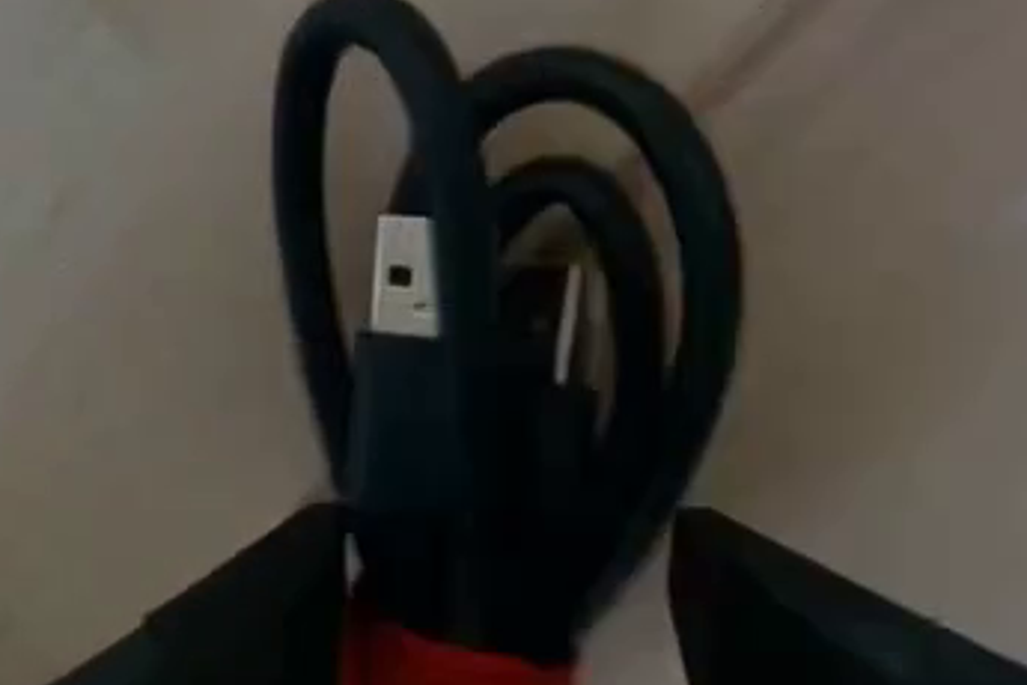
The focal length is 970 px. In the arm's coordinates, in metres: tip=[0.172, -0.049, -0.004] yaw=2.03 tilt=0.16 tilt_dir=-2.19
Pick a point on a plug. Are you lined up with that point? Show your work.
Plug: pixel (409, 290)
Spot straight below the gripper: (522, 557)
Error right in the picture ≈ -0.011 m
Error up in the picture ≈ 0.031 m
Picture right, in the arm's axes = (cos(yaw), sin(yaw)) = (cos(2.03), sin(2.03)) = (-0.443, 0.896)
Picture up, in the arm's axes = (-sin(yaw), cos(yaw)) = (-0.896, -0.443)
Move = error right * picture right + error up * picture up = -0.011 * (-0.443, 0.896) + 0.031 * (-0.896, -0.443) = (-0.023, -0.024) m
New position = tip + move = (0.172, -0.049) + (-0.023, -0.024) = (0.149, -0.073) m
Length of the move = sqrt((-0.023)^2 + (-0.024)^2) = 0.033 m
Lined up (within 0.02 m)? 0.033 >= 0.02, so no
